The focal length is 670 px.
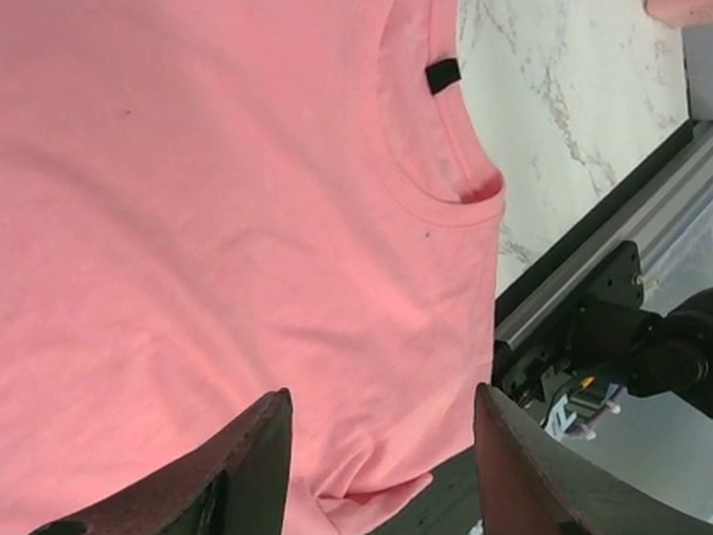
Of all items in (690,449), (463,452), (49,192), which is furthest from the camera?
(690,449)

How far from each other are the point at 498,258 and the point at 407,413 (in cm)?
13.4

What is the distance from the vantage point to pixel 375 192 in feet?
1.257

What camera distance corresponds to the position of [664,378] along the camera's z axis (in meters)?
0.441

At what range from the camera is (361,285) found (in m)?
0.387

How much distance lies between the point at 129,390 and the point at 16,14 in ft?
0.526

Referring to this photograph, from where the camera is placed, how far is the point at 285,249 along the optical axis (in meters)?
0.351

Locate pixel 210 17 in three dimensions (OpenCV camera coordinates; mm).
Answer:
(-65, -111, 307)

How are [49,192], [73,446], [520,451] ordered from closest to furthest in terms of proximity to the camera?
[520,451]
[49,192]
[73,446]

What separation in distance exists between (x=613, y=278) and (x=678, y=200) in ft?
0.449

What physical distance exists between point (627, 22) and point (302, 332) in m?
0.371

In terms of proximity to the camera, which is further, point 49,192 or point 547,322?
point 547,322

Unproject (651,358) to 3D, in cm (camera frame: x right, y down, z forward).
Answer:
(20.5, 6.3, 44.8)

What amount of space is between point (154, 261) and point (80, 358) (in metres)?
0.053

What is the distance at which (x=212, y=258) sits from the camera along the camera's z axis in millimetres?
325

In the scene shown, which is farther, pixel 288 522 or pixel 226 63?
pixel 288 522

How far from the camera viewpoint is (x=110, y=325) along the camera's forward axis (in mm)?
299

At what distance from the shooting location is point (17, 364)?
27.7 cm

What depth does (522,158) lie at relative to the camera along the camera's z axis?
1.537 ft

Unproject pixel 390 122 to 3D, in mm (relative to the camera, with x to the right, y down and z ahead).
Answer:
(20, -82, 383)

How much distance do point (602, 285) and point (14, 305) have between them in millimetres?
439

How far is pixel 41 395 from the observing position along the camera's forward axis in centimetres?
28.4
